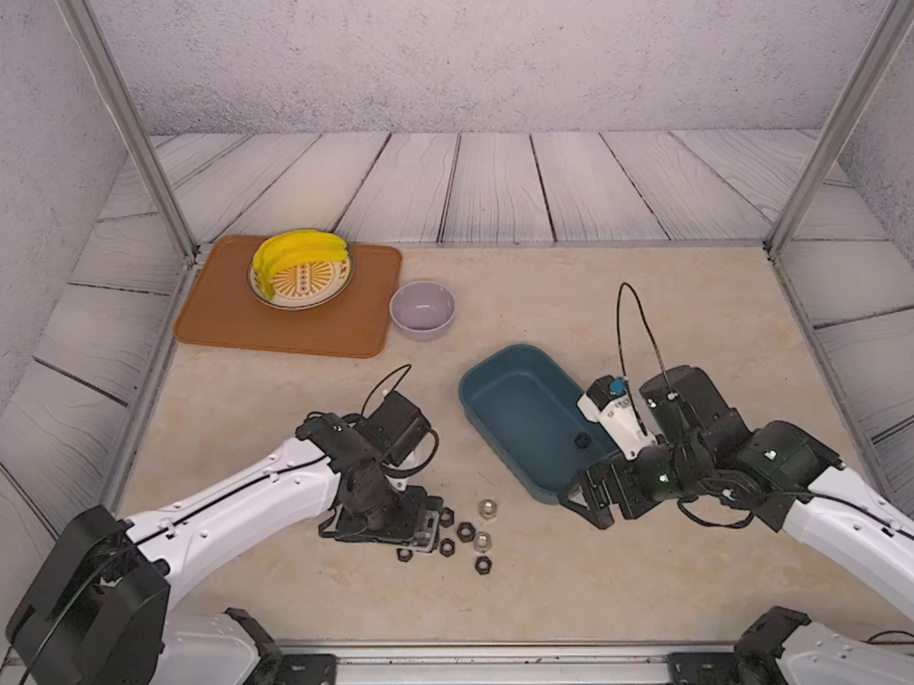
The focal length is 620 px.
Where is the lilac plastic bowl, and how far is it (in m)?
(423, 309), 1.090 m
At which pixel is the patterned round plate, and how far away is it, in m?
(314, 283), 1.160 m
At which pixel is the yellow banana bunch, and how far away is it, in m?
(289, 248), 1.158 m
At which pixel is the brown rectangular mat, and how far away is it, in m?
(223, 312), 1.130 m
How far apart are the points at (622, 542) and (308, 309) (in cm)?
63.5
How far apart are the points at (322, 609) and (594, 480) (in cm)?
41.6
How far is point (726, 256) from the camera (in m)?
1.228
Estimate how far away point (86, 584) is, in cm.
47.2
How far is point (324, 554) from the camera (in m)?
0.855
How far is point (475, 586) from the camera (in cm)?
82.7
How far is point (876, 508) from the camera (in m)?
0.491
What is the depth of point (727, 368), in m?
1.047
